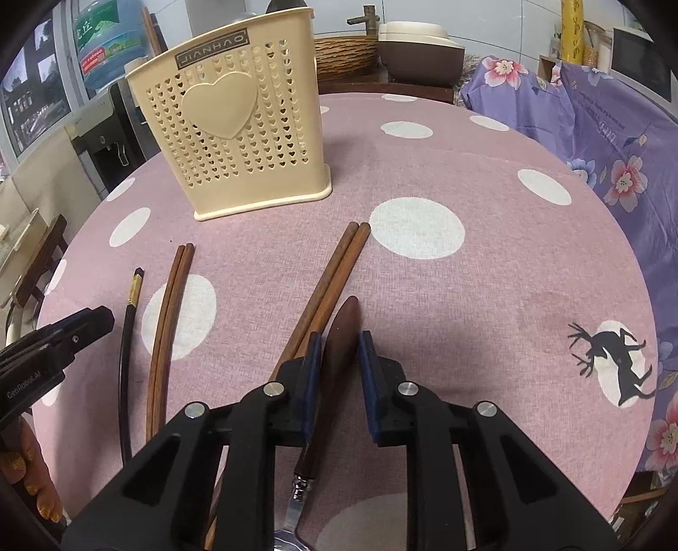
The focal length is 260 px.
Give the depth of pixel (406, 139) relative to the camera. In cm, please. Looks like 27.9 cm.
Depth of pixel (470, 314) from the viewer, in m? It's about 0.133 m away.
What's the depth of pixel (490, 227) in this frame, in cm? Pixel (490, 227) sits about 17.4 cm away.
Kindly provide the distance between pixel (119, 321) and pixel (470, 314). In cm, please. Around 25.3 cm.
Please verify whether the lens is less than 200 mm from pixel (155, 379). Yes
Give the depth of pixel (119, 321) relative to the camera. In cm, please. The camera is 15.2 cm from pixel (119, 321).
